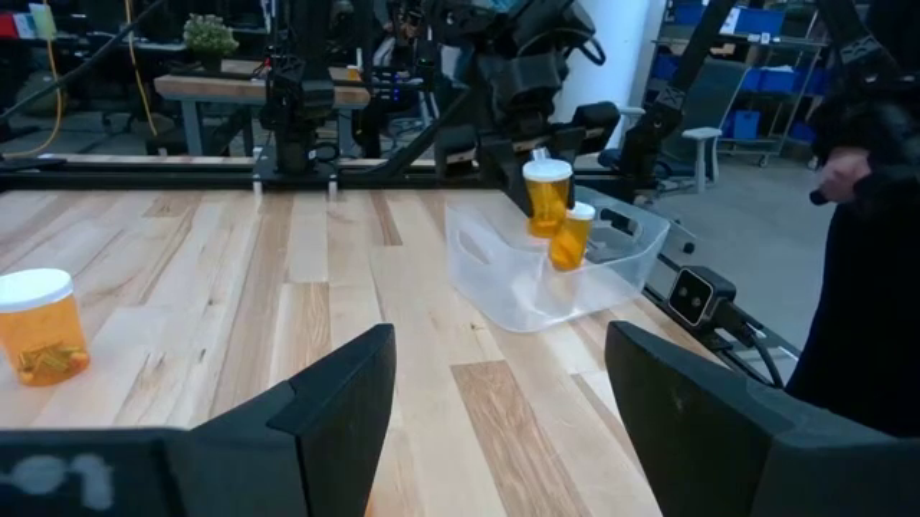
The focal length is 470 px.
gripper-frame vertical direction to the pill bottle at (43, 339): down
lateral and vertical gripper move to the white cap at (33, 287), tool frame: left 28.6cm; down 6.0cm
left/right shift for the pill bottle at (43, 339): left 27.9cm
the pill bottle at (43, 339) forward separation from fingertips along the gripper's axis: 16.3cm
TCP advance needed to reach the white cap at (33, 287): 17.4cm
